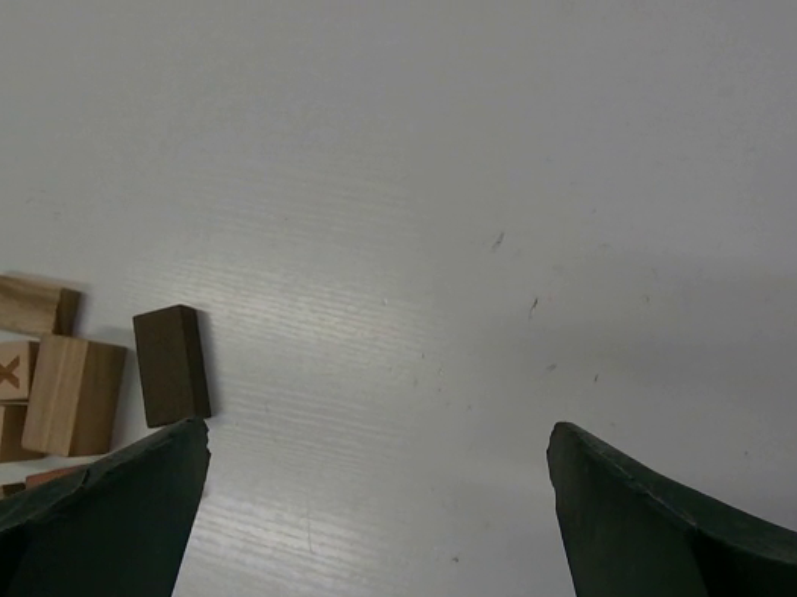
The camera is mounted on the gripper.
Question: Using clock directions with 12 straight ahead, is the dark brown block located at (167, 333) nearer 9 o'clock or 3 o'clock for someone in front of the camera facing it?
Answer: 3 o'clock

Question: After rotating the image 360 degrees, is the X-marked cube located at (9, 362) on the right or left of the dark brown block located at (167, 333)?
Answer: left

